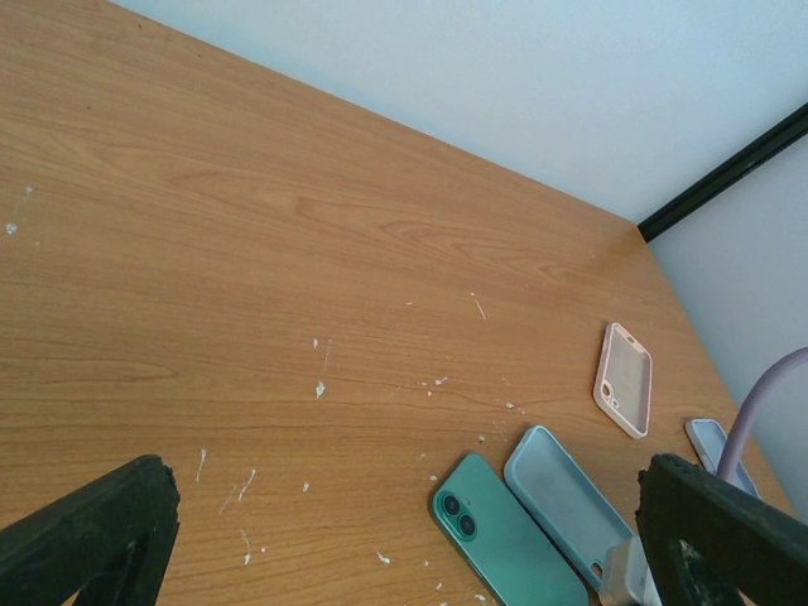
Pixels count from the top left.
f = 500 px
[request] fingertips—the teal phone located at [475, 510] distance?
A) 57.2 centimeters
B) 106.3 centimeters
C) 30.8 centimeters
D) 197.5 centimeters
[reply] C)
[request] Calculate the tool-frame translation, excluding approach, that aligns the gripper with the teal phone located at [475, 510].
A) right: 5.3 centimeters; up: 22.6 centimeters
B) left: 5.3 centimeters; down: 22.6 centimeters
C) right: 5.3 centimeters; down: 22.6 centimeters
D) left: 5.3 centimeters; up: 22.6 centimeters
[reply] C)
